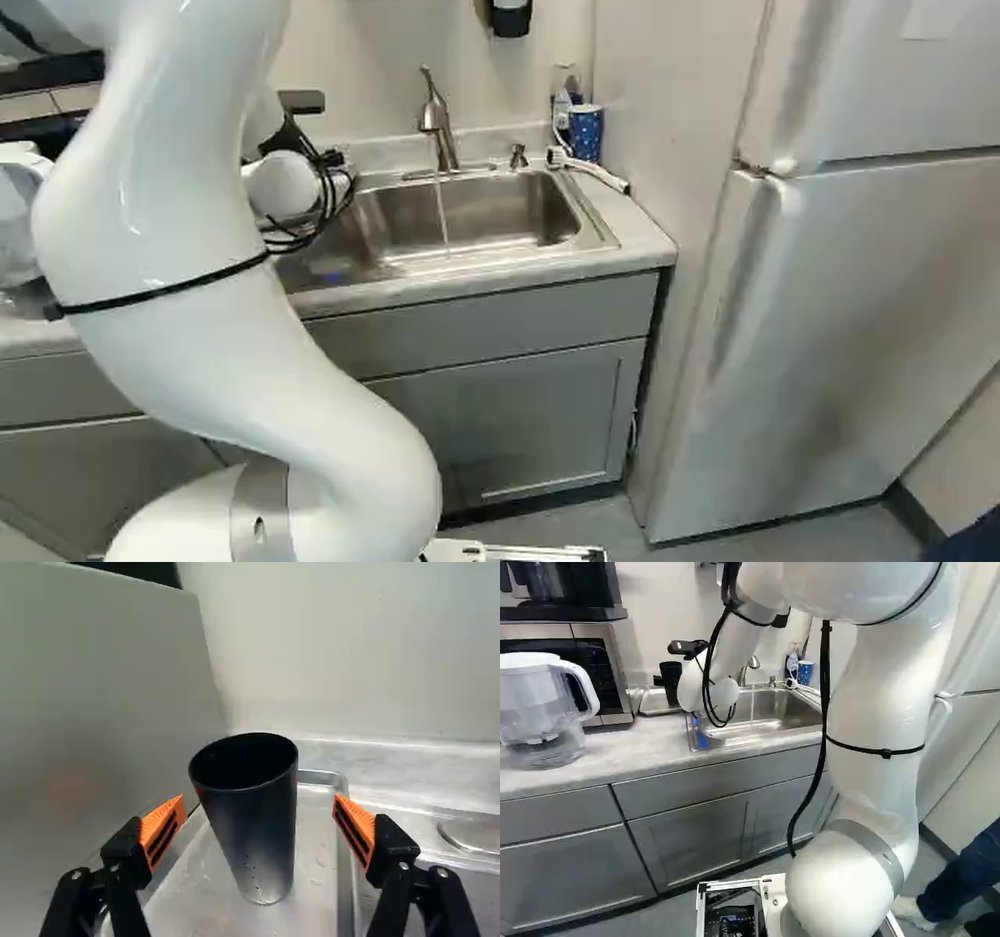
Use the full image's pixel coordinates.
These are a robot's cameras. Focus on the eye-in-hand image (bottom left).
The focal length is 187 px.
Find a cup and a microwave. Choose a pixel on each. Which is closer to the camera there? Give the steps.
Cup: pixel (261, 829), depth ≈ 13.6 cm
Microwave: pixel (102, 735), depth ≈ 17.3 cm
Depths: 13.6 < 17.3
Closer: cup
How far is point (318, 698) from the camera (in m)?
0.33
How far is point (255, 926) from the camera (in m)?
0.18
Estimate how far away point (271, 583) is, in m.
0.28
